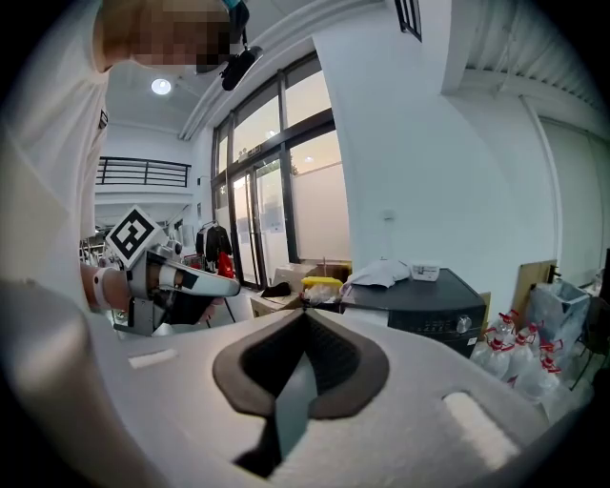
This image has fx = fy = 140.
Query: Estimate the real-world distance between the surface at (315, 241) and the surface at (338, 197). Reply in plain English.
Result: 65 cm
Query: Estimate the real-world distance between the surface at (354, 175) and the surface at (249, 310). Reply in plain English.
Result: 223 cm
Query: Estimate the real-world distance between the surface at (416, 310) and the surface at (264, 288). Reply in plain English.
Result: 253 cm
Query: distance camera the surface at (354, 175)
Reply in plain English.
Result: That's 125 cm.
